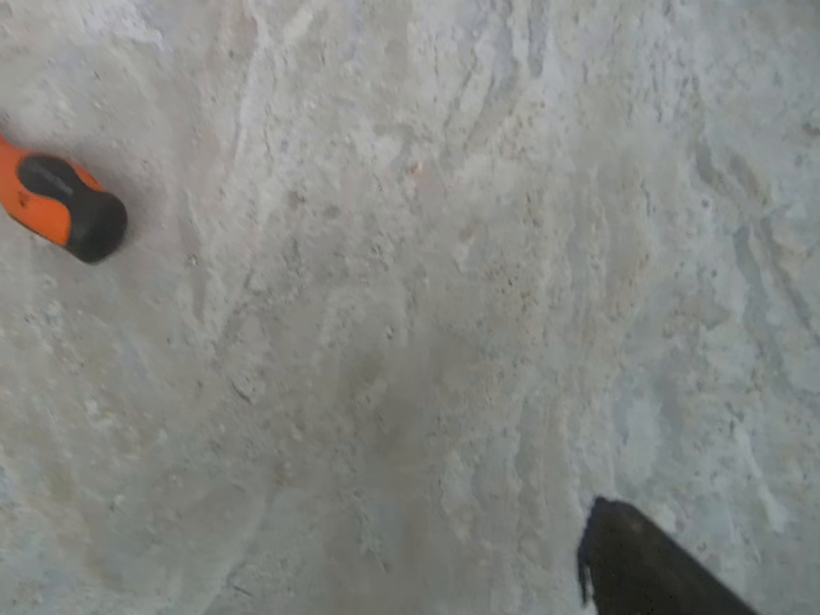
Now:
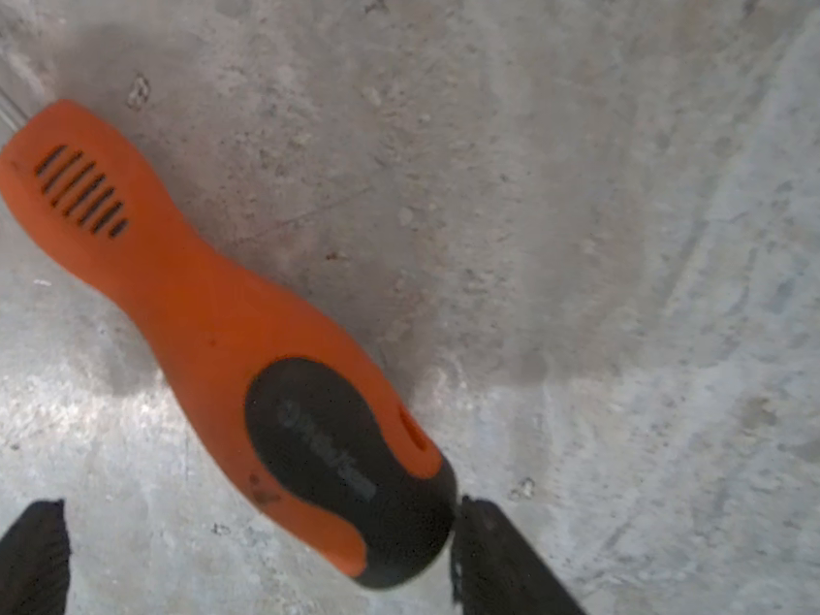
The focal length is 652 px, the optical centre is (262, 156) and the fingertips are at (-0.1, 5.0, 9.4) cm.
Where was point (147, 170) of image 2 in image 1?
[2, 131]
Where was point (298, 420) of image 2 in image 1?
[39, 169]
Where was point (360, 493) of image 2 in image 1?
[65, 191]
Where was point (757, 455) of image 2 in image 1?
[304, 219]
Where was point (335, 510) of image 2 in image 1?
[52, 197]
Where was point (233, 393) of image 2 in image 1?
[12, 165]
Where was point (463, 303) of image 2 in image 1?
[144, 174]
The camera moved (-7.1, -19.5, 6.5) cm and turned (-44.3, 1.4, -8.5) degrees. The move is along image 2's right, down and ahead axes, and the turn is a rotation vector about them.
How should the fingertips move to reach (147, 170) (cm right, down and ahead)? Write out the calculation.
Same point in image 1: (2, 131)
Lens distortion: small
With the camera's turn undone = (2, 131) rotated by (44.3, -1.4, 8.5) degrees = (-91, -610)
Shift in y = -610 - 170 = -780 px
Pixels from centre = -610 - 156 = -766 px
Depth = (focal length * move down - pixels from centre * move ahead) / shift = (652 * (-19.5) - (-766) * 6.5) / (-780) = (-12714 - (-4979)) / (-780) = -7735 / (-780) = 9.9 cm
Right of the camera = (x - centre x) * depth / focal length = (147 - 262) * 9.9 / 652 = -1.7 cm
Down from the camera = (y - centre y) * depth / focal length = (170 - 156) * 9.9 / 652 = 0.2 cm
From the fingertips = (right, down, depth) - fingertips = (-1.7, 0.2, 9.9) - (-0.1, 5.0, 9.4) = (-1.6, -4.8, 0.5) cm
If I closed now, would that point be between the fingertips? no
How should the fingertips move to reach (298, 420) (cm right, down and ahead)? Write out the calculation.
Same point in image 1: (39, 169)
Lens distortion: small
With the camera's turn undone = (39, 169) rotated by (44.3, -1.4, 8.5) degrees = (-24, -517)
Shift in y = -517 - 420 = -937 px
Pixels from centre = -517 - 156 = -673 px
Depth = (focal length * move down - pixels from centre * move ahead) / shift = (652 * (-19.5) - (-673) * 6.5) / (-937) = (-12714 - (-4374.5)) / (-937) = -8339.5 / (-937) = 8.9 cm
Right of the camera: about 0.5 cm
Down from the camera: about 3.3 cm
From the fingertips = (right, down, depth) - fingertips = (0.5, 3.3, 8.9) - (-0.1, 5.0, 9.4) = (0.6, -1.7, -0.5) cm
If I closed now, would that point be between the fingertips? maybe
